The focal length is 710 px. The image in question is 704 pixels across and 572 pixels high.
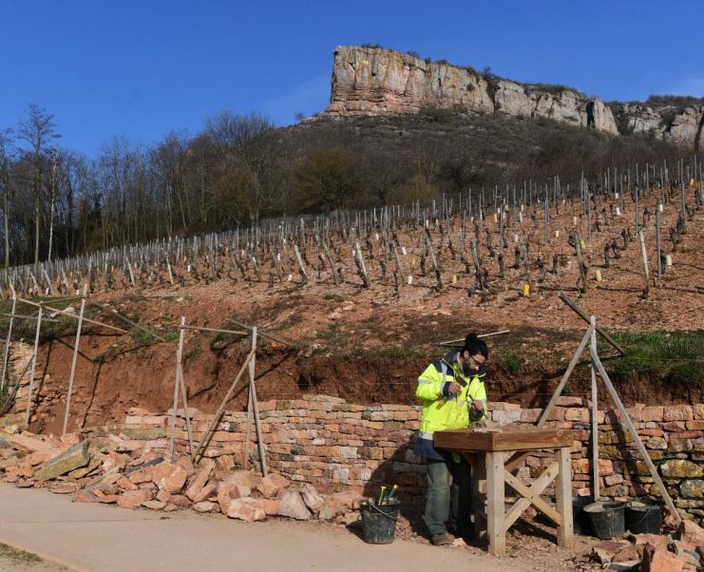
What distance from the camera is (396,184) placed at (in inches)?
1937

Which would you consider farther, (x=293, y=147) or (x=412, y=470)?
(x=293, y=147)

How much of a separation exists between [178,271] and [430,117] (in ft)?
175

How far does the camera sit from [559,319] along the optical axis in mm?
13391

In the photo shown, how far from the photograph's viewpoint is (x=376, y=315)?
13.7 meters

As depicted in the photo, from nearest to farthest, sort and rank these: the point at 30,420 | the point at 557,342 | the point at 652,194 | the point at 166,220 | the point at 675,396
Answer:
the point at 675,396 < the point at 557,342 < the point at 30,420 < the point at 652,194 < the point at 166,220

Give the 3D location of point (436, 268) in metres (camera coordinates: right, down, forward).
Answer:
(2.01, -0.42, 16.77)

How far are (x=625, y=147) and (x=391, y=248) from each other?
4482 cm

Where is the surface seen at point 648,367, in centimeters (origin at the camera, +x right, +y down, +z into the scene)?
(354, 97, 842)

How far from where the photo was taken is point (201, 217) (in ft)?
160

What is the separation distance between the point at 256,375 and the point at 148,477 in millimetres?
3349

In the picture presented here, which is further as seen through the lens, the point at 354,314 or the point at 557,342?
the point at 354,314

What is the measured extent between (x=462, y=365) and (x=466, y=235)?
53.6ft

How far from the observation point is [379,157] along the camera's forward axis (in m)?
53.6

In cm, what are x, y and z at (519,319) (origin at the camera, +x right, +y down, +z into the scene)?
(321, 65, 1352)

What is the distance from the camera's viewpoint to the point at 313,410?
10.0 meters

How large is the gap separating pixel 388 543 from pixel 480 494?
3.47ft

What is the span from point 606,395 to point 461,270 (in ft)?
34.1

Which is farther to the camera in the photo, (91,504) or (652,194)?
(652,194)

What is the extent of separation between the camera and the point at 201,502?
8977 millimetres

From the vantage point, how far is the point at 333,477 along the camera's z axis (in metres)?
9.66

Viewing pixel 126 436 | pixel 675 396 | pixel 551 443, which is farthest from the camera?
pixel 126 436

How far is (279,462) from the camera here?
34.0 feet
